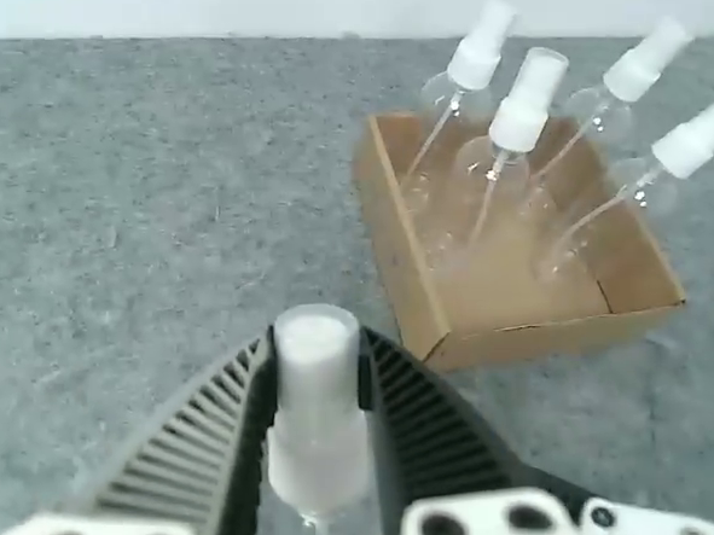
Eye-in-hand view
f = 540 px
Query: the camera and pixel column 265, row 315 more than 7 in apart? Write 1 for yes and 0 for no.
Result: 1
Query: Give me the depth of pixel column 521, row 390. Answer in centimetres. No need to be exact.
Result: 27 cm
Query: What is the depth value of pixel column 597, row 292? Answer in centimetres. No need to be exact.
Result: 34 cm
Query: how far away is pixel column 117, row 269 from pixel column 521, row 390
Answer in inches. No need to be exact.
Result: 9 in
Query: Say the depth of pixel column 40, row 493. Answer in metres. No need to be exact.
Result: 0.23 m
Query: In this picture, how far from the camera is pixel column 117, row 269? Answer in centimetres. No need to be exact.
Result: 30 cm
